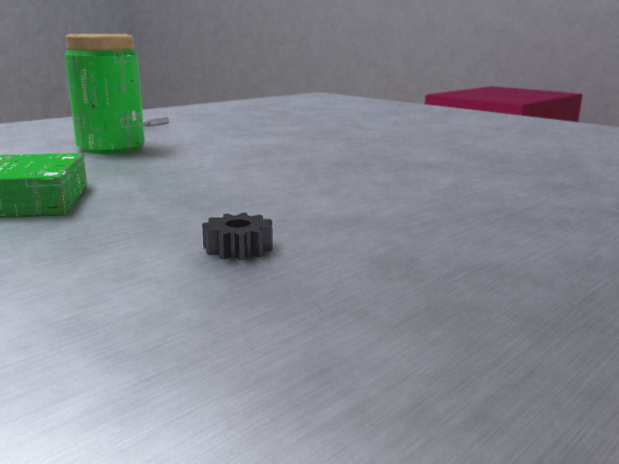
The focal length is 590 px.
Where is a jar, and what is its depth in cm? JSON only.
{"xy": [104, 93], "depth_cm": 61.1}
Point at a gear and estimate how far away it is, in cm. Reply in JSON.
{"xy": [238, 238], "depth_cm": 35.0}
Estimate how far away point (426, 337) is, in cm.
26.8
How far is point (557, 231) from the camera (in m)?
0.409
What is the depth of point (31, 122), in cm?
83.4
